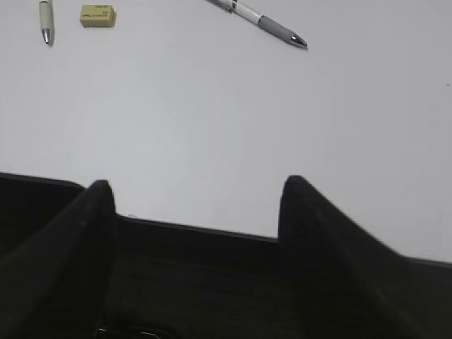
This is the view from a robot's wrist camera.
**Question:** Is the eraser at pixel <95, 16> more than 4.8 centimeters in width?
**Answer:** no

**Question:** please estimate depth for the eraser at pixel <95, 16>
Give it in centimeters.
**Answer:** Approximately 43.0 centimeters.

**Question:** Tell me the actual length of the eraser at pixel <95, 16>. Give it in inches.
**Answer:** Roughly 1.4 inches at its longest.

